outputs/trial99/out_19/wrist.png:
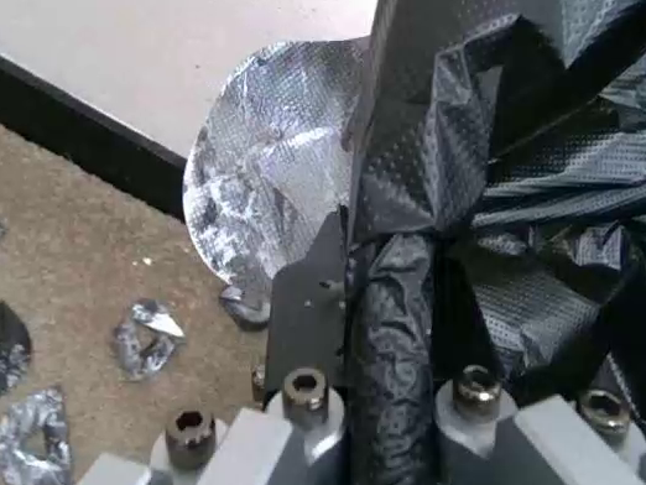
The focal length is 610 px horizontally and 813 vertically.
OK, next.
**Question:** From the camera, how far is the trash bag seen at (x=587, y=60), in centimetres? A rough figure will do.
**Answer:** 13cm

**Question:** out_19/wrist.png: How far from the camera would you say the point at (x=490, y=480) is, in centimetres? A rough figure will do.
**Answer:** 10cm

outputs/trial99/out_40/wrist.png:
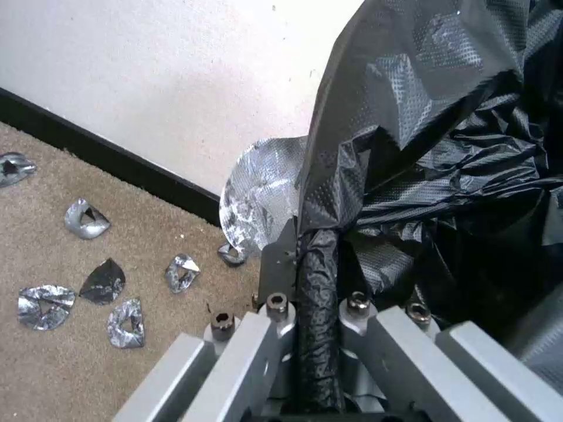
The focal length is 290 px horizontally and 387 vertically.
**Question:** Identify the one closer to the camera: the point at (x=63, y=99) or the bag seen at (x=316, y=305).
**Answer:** the bag seen at (x=316, y=305)

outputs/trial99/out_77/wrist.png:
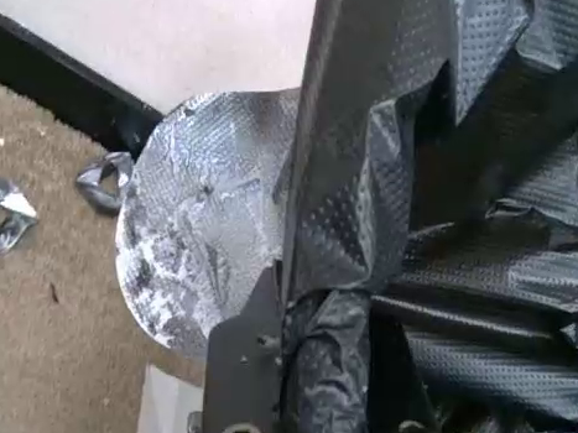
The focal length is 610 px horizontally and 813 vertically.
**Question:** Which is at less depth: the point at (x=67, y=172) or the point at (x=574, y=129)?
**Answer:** the point at (x=574, y=129)

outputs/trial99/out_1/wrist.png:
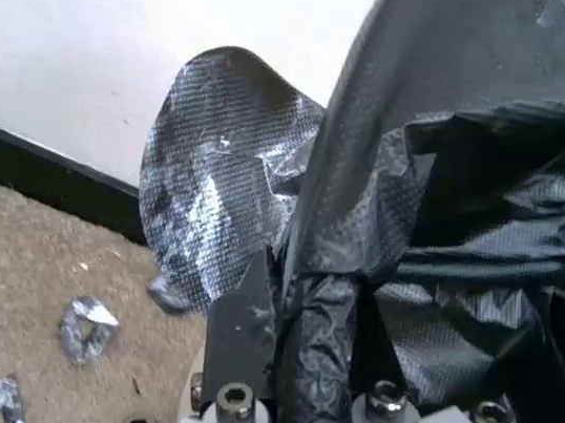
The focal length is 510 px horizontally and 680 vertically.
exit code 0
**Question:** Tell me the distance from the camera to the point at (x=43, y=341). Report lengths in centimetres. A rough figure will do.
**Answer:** 47cm

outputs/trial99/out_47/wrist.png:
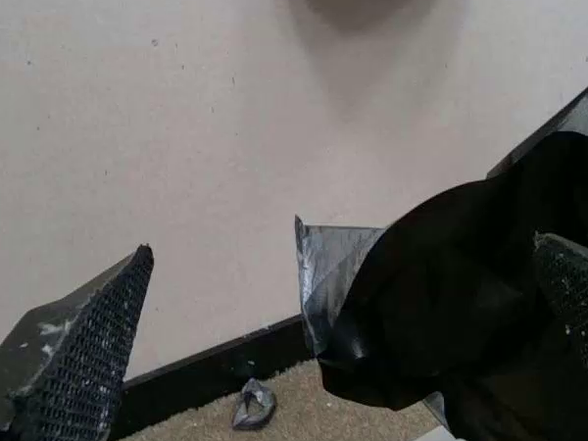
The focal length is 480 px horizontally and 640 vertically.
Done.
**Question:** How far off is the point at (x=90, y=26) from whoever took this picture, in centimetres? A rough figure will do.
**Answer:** 45cm

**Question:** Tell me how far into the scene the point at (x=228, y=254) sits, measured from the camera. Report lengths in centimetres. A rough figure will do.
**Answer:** 57cm

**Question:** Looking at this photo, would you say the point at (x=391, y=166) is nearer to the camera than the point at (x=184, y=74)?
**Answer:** no

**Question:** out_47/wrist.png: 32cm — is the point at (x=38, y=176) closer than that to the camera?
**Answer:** no

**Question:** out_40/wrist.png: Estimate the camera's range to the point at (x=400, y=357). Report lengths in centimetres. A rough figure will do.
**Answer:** 8cm

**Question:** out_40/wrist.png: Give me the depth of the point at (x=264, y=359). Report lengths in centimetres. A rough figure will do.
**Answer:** 9cm

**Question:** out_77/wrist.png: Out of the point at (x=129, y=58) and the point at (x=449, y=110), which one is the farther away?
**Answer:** the point at (x=129, y=58)

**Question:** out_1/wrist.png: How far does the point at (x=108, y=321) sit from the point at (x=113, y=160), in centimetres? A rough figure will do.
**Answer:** 17cm

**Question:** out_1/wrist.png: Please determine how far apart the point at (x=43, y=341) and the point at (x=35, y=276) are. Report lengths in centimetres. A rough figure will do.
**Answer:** 6cm

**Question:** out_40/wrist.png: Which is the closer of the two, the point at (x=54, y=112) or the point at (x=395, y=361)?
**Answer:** the point at (x=395, y=361)

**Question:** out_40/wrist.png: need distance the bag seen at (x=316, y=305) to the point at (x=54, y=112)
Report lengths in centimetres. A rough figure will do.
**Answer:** 60cm

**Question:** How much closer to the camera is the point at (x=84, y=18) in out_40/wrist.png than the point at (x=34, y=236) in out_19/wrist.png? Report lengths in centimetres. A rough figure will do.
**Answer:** 9cm

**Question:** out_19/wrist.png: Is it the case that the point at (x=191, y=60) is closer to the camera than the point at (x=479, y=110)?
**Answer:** no

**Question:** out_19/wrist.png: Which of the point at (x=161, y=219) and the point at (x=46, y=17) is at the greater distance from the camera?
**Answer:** the point at (x=161, y=219)

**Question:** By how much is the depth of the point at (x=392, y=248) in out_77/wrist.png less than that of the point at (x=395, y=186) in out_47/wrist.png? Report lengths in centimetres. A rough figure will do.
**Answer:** 52cm

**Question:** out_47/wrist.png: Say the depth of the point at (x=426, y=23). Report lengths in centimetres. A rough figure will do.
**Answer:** 59cm

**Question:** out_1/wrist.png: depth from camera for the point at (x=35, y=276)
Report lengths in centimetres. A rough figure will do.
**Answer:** 50cm

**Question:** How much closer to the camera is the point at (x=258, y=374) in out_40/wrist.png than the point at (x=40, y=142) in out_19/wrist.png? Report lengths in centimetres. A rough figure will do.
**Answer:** 47cm

